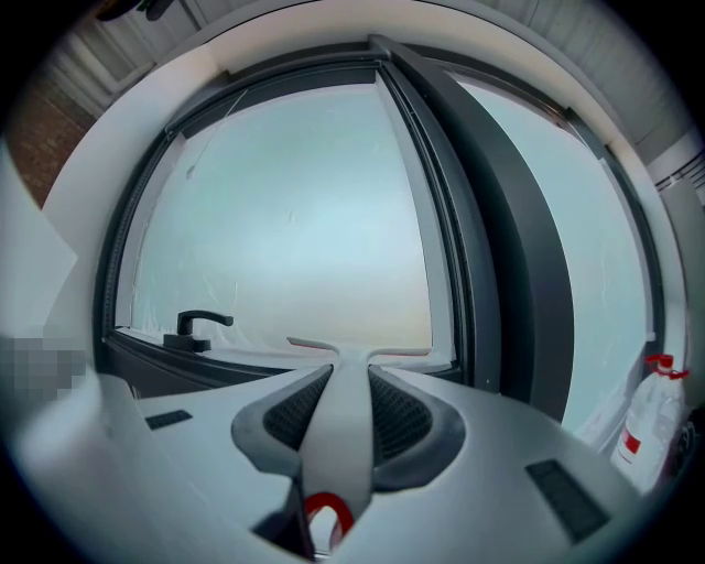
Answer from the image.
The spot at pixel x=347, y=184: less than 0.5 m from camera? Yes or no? yes
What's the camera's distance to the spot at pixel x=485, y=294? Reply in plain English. The distance between the camera and the spot at pixel x=485, y=294 comes out to 0.128 m.
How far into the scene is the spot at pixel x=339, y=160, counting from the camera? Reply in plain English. Along the camera's viewing axis, the spot at pixel x=339, y=160 is 0.263 m out.
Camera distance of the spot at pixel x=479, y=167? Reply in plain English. The image puts the spot at pixel x=479, y=167 at a depth of 0.129 m.
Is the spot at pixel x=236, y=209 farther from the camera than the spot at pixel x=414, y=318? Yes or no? yes
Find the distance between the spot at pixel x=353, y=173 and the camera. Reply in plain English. The range from the camera to the spot at pixel x=353, y=173 is 0.255 m.
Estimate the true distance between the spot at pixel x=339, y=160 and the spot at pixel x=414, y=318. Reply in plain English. The straight-line distance between the spot at pixel x=339, y=160 and the spot at pixel x=414, y=318 is 0.297 m.
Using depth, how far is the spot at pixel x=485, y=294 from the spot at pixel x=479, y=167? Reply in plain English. The straight-line distance between the spot at pixel x=485, y=294 and the spot at pixel x=479, y=167 is 0.134 m.
